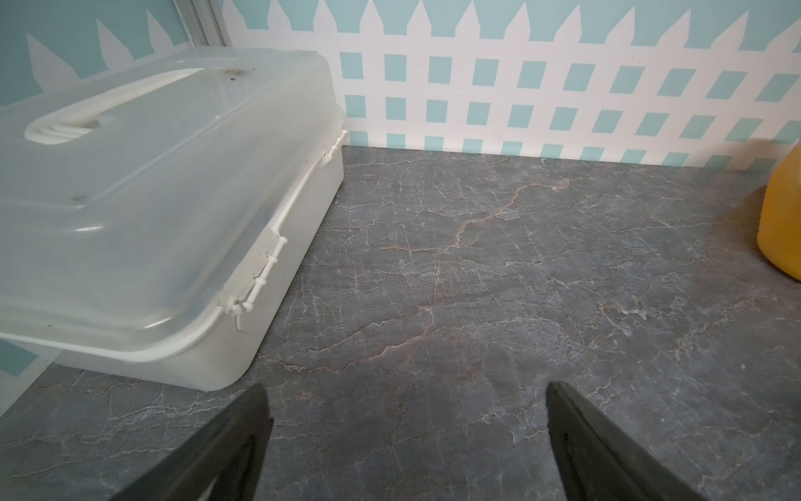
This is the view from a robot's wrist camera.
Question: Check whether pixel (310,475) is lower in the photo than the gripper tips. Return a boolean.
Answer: true

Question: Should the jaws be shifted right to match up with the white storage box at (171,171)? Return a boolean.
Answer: false

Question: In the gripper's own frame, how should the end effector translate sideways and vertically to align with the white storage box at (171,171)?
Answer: left 4.2 in, then up 2.3 in

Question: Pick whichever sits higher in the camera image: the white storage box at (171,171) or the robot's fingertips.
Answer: the white storage box at (171,171)

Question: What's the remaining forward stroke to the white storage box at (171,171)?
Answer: ~2.6 in

